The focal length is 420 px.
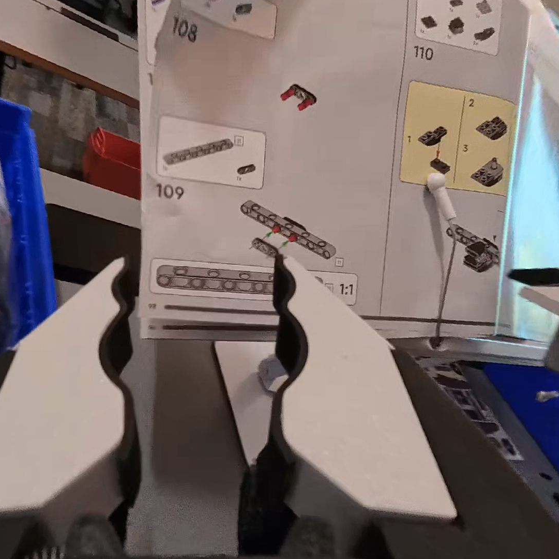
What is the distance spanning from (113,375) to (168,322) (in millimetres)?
125

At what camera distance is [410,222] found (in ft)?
0.836

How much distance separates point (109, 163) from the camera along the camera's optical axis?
1.967 meters

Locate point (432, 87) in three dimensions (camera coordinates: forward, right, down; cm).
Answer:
(26.0, 8.1, -10.7)

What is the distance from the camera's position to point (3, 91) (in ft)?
7.334

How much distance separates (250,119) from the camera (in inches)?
8.94

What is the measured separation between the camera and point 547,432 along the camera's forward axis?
66.5 cm

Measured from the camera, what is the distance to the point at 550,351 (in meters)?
0.289

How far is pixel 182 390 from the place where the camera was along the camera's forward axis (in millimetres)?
350

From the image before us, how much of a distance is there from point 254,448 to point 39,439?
0.307 meters

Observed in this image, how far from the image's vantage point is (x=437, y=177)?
0.256m

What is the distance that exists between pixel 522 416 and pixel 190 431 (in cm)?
57.6

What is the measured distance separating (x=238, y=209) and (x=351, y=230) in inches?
2.51

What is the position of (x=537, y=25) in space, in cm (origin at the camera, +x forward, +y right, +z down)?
(40.9, 20.8, -21.2)

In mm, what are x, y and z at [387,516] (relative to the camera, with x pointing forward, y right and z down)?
(63, 15, 35)

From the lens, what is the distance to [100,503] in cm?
6.4
